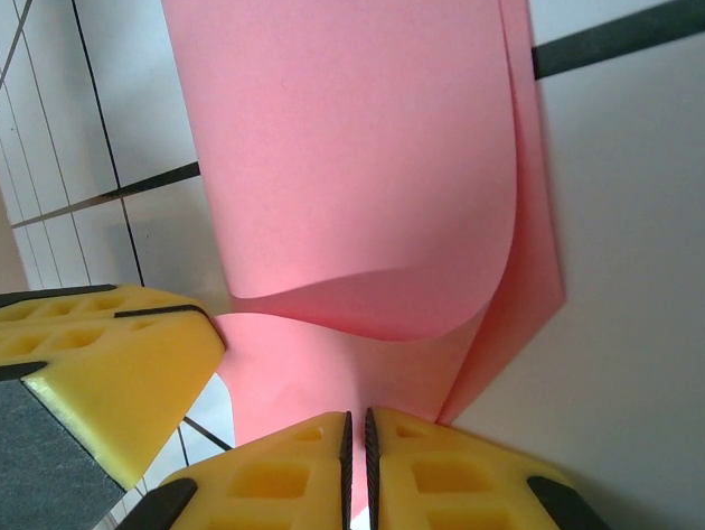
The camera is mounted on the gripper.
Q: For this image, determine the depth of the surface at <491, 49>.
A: 0.059 meters.
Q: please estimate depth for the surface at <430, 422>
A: 0.081 meters.
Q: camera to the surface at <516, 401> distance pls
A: 0.069 meters.
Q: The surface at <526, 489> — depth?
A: 0.060 meters.
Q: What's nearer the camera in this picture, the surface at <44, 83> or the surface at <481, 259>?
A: The surface at <481, 259>.
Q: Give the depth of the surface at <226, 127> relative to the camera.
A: 0.109 meters.
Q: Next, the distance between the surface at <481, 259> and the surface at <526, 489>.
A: 0.033 meters.
